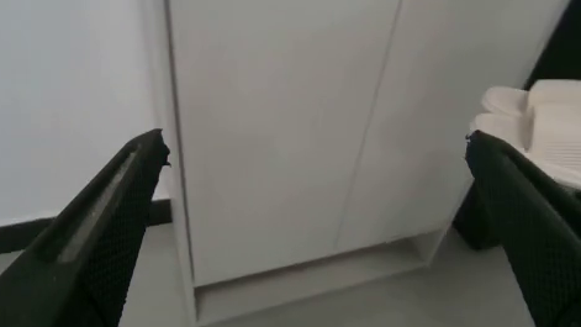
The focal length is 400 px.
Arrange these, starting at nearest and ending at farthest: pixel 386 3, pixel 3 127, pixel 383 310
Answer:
pixel 386 3 < pixel 3 127 < pixel 383 310

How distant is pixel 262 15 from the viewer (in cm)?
37.1

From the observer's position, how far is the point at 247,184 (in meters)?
0.507

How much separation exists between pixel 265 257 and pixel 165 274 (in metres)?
0.236

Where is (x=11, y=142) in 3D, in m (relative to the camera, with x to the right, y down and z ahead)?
(-0.439, -0.033, 0.618)

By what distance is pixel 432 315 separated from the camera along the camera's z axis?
77.3 cm

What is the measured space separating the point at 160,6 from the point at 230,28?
0.213 ft

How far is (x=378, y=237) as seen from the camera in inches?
28.55

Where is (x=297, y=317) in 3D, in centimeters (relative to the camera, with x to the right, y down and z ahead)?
(1.4, 28.2, 73.5)

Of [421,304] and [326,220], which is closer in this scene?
[326,220]

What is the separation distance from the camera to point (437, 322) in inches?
30.09

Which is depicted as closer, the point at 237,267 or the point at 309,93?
the point at 309,93

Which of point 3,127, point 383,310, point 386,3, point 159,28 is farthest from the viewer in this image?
point 383,310

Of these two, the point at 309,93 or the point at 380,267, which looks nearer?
the point at 309,93

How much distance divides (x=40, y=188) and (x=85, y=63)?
251 mm

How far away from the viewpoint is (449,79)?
1.740 ft

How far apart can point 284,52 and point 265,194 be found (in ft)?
0.662

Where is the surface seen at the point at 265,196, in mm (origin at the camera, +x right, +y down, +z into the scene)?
(-33, 44, 537)

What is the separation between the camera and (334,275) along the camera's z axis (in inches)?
31.48

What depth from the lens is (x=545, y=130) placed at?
0.277 meters

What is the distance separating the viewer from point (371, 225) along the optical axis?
69.4cm

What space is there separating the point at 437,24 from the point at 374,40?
0.085 m

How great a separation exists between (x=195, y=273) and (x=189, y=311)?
0.119 meters
